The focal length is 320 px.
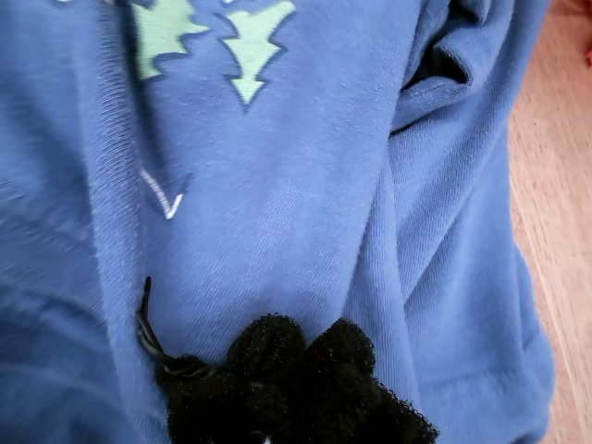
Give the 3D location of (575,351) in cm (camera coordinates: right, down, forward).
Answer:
(13.9, 6.6, 15.8)

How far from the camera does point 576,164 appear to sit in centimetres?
16.9

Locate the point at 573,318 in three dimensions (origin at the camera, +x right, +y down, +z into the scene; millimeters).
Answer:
(139, 50, 160)

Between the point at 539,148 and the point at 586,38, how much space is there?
3.15 inches

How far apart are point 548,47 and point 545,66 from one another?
0.012 m

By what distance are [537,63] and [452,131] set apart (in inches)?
4.17

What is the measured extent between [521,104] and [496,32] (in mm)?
73

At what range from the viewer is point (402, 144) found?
0.111 metres

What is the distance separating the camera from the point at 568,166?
168mm

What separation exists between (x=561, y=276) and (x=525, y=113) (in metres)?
0.085

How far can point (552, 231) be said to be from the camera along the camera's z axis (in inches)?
6.38

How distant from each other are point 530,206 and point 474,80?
3.45 inches

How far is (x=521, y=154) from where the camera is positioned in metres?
0.163

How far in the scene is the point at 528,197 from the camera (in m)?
0.161

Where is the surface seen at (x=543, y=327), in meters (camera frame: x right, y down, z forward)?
(0.120, 0.053, 0.156)

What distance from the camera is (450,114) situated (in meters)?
0.115

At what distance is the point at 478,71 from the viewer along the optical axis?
4.25 inches

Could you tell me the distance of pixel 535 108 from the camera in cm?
16.7
